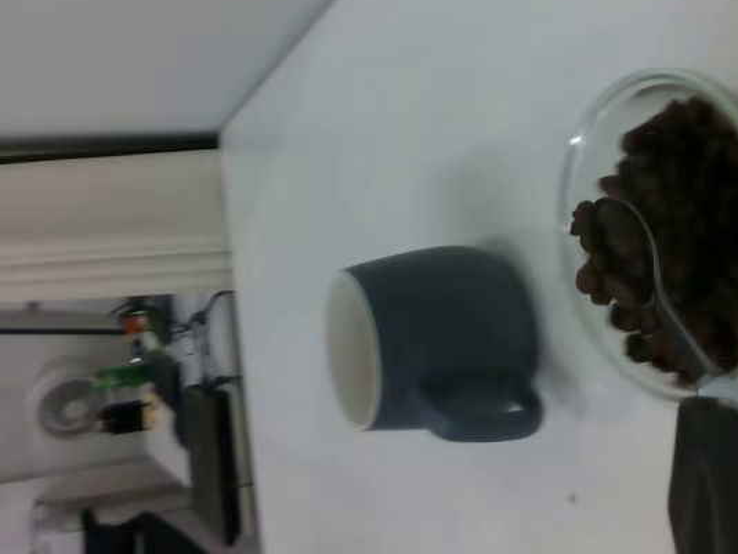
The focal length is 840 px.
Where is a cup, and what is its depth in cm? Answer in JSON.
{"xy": [431, 329], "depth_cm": 38.2}
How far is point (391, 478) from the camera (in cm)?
60.6
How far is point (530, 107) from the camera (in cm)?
40.8
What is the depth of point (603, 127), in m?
0.359
